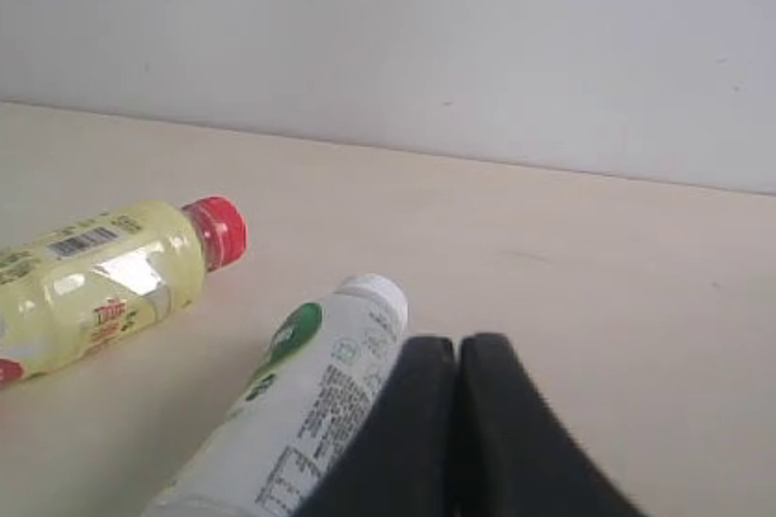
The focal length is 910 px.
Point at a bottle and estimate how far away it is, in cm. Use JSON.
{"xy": [45, 304], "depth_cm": 44.0}
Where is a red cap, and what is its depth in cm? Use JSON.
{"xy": [214, 216], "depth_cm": 53.2}
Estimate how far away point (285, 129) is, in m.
0.763
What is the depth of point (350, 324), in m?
0.403
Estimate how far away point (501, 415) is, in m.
0.093
